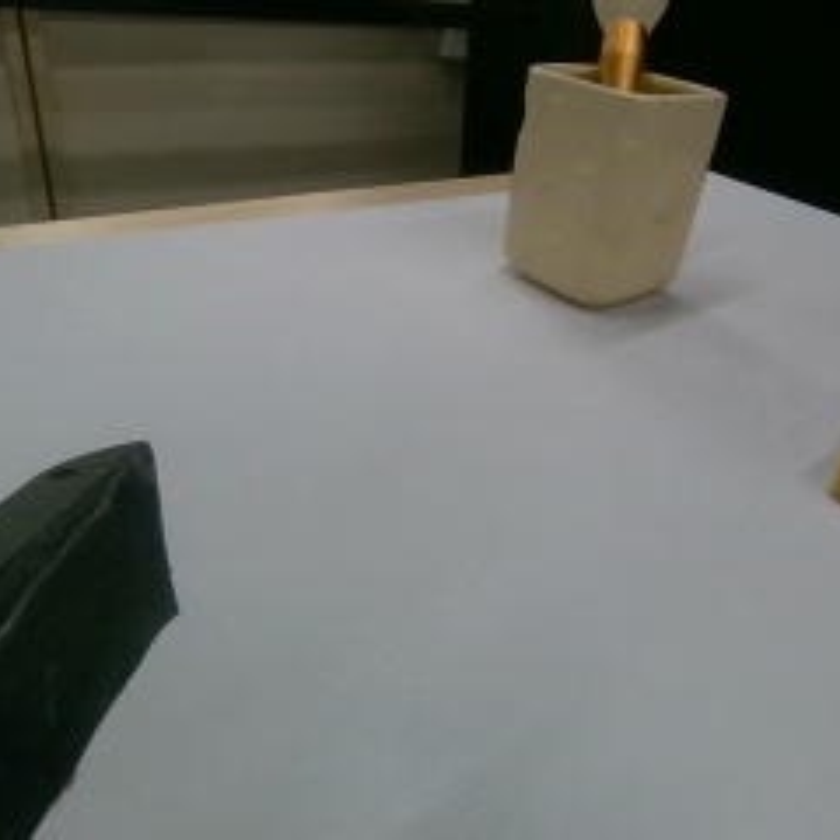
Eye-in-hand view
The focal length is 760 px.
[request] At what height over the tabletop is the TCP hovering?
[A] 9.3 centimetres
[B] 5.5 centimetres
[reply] [A] 9.3 centimetres
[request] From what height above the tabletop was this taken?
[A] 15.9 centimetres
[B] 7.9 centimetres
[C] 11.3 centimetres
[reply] [A] 15.9 centimetres
